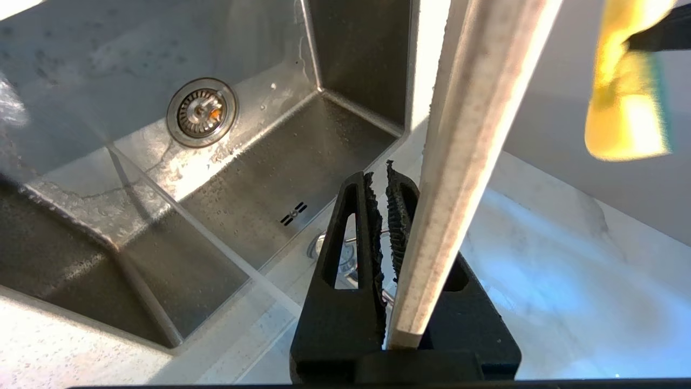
[request] With view-space z negative in front of the camera, would the round drain or the green-and-yellow scrubbing sponge have a z of greater magnitude? Answer the round drain or the green-and-yellow scrubbing sponge.
[reply] The round drain.
[request] From the viewpoint of someone looking back toward the camera, is the round drain on their right or left?
[reply] Right.
[request] From the camera's view, can you rule out the round drain being to the right of the green-and-yellow scrubbing sponge?
[reply] Yes.
